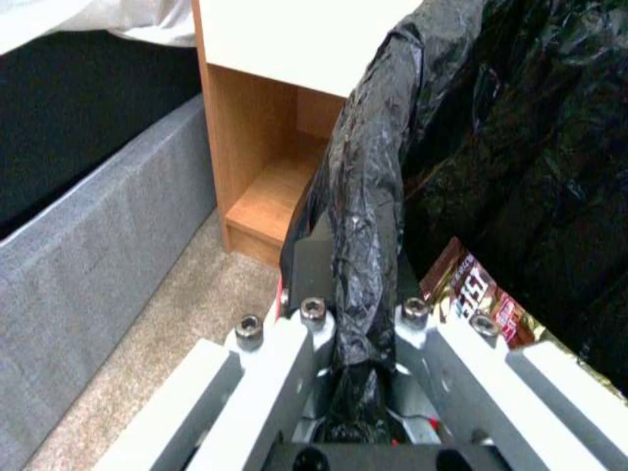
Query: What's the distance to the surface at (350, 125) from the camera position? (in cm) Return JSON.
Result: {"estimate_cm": 11.7}
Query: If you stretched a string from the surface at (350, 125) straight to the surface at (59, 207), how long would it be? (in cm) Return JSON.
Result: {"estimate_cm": 44.8}
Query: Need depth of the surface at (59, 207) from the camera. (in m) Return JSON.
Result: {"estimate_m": 0.408}
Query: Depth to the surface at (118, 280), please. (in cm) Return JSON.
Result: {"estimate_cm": 47.8}
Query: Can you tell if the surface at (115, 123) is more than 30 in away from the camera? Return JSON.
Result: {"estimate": false}
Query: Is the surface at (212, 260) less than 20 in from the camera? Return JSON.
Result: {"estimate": false}
